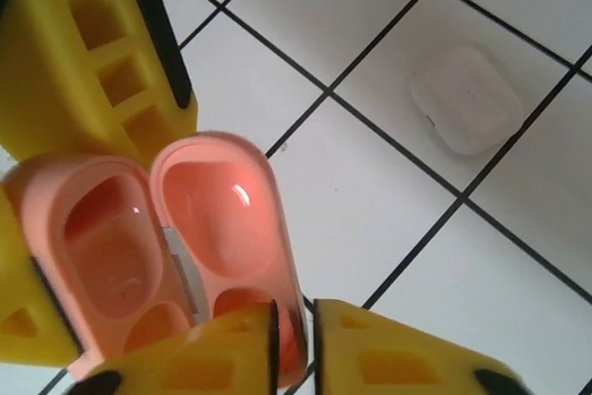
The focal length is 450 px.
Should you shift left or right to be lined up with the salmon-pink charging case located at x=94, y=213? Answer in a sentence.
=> It's left for the salmon-pink charging case located at x=94, y=213.
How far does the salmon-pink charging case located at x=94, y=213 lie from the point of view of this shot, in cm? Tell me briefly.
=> Estimated at 7.9 cm.
